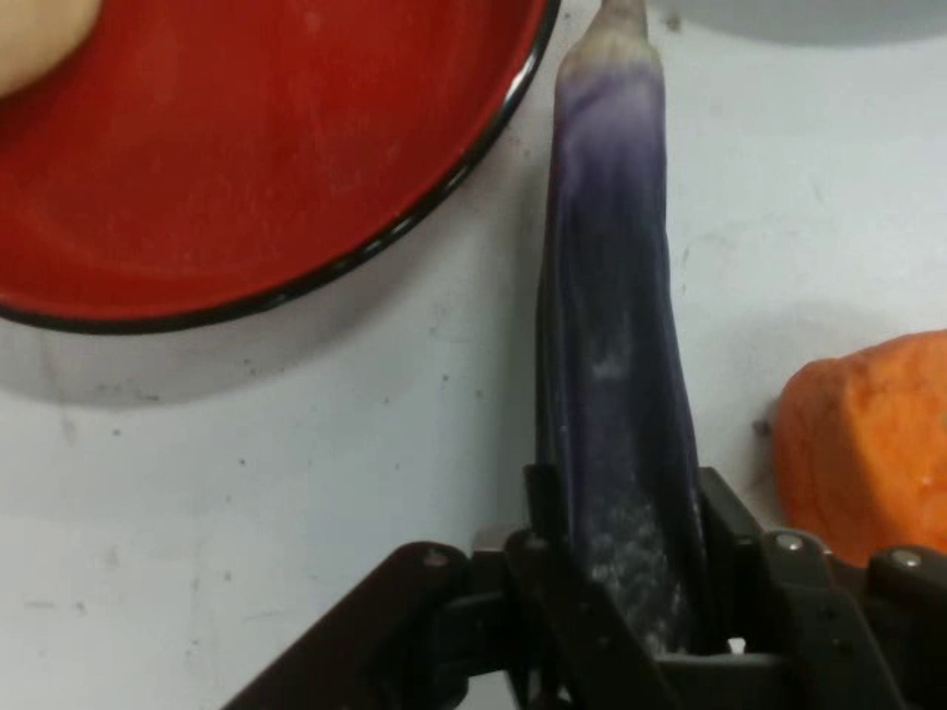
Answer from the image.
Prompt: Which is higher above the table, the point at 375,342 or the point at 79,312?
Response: the point at 79,312

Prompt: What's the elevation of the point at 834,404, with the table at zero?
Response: around 49mm

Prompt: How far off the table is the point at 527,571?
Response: around 124mm

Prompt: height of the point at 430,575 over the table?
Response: around 121mm

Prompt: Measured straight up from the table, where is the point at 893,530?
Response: around 54mm

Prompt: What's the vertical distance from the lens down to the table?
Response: around 251mm

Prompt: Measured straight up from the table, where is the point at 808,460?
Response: around 31mm

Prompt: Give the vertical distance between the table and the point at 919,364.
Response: around 54mm

